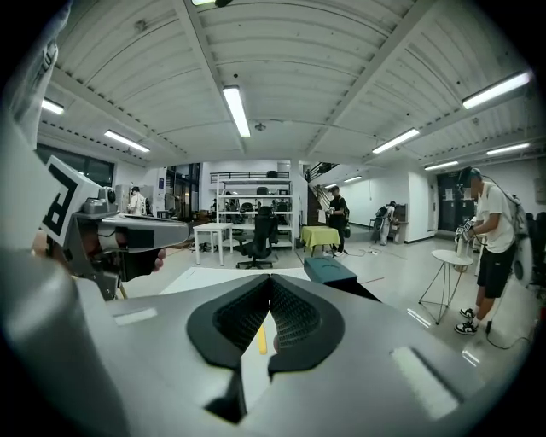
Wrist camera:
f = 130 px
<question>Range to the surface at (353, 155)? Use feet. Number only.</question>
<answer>11.6</answer>
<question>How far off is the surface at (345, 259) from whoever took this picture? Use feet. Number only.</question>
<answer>8.2</answer>
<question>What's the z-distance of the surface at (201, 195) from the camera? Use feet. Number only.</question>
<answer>15.5</answer>
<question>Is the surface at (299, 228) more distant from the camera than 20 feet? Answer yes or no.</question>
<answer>no</answer>
